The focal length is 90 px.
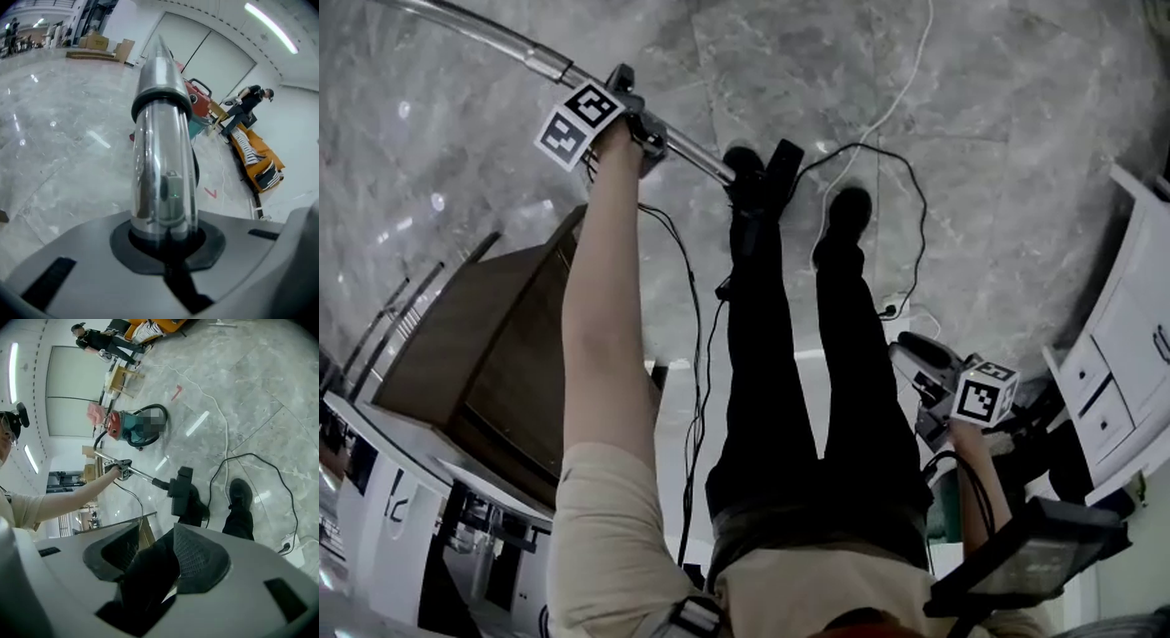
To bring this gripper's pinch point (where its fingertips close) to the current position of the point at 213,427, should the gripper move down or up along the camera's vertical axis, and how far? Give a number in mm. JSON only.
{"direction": "up", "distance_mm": 363}

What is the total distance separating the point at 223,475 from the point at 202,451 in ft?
0.652

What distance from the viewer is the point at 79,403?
216.4 cm

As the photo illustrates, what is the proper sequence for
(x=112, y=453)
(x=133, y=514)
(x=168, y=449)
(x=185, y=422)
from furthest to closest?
1. (x=112, y=453)
2. (x=133, y=514)
3. (x=168, y=449)
4. (x=185, y=422)

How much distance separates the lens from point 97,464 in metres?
4.113

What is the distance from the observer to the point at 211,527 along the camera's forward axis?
0.516 m

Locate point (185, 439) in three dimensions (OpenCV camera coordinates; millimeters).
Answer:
(194, -288, 652)

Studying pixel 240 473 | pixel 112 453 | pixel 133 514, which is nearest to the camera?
pixel 240 473

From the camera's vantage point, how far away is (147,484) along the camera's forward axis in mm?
1063

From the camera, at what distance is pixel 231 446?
0.429 m

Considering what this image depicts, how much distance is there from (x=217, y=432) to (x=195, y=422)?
0.583 feet

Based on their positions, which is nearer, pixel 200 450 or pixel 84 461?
pixel 200 450

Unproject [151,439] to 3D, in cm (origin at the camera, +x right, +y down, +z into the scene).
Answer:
(-6.6, -33.8, 78.6)

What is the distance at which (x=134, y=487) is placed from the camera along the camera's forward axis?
4.379ft

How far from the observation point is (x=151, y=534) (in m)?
0.768

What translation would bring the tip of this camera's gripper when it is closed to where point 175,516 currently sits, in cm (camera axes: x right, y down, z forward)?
(14.4, 26.3, 64.3)

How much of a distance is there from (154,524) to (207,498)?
664 millimetres

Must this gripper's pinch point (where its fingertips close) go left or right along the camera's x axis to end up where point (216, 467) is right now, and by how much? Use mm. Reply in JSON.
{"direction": "right", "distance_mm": 341}

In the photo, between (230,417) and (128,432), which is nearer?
(230,417)

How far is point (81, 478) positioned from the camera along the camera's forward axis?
472.3cm

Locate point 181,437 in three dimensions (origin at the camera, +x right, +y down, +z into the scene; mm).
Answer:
(165, -310, 683)

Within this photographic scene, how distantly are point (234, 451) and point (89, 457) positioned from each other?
5626 millimetres

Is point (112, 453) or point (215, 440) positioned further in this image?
point (112, 453)

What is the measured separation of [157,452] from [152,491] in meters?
0.404

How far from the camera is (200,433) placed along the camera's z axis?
0.564m

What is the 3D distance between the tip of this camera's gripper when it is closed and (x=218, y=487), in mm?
525

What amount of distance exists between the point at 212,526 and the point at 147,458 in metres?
0.869
